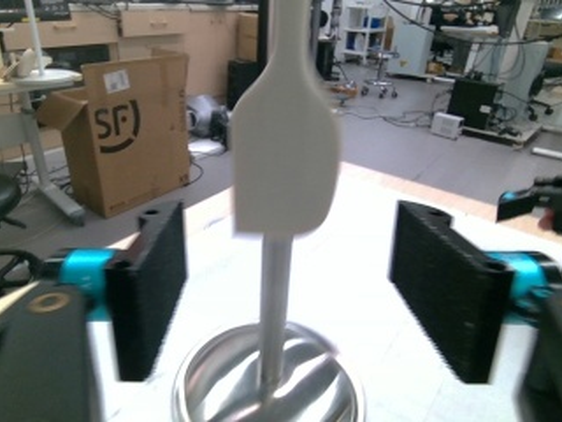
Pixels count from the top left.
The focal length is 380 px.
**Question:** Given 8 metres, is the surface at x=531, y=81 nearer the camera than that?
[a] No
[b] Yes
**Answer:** [b]

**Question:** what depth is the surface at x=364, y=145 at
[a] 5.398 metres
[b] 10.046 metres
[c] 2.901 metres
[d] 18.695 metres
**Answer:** [c]

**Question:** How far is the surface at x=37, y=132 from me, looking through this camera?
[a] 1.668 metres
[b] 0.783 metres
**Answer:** [a]

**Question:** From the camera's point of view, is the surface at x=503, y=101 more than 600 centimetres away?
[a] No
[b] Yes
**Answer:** [a]

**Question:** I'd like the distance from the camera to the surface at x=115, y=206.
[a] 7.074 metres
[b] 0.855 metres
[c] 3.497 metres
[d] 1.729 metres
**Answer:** [d]

